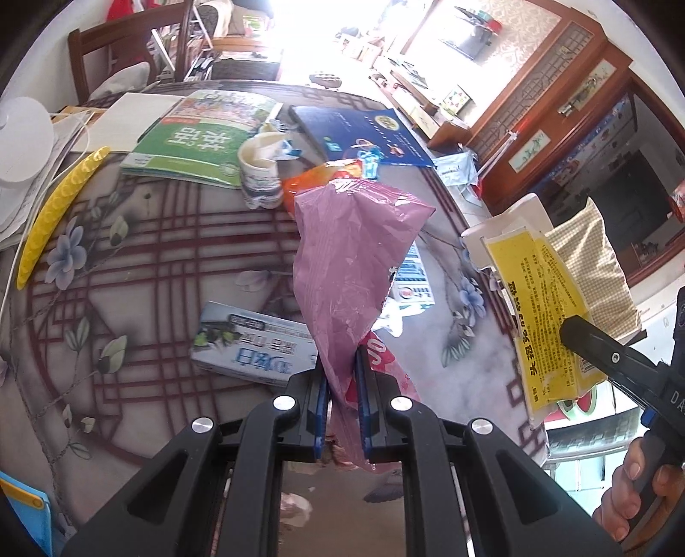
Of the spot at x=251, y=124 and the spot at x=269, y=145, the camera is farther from the spot at x=251, y=124.
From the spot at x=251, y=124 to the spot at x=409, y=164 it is 29 cm.
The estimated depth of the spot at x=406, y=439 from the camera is 7 cm.
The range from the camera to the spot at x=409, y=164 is 45 cm.
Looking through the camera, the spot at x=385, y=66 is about 249 cm away.
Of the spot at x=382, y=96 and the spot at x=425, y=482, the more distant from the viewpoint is the spot at x=382, y=96.
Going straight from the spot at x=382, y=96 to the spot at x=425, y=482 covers 356 cm.
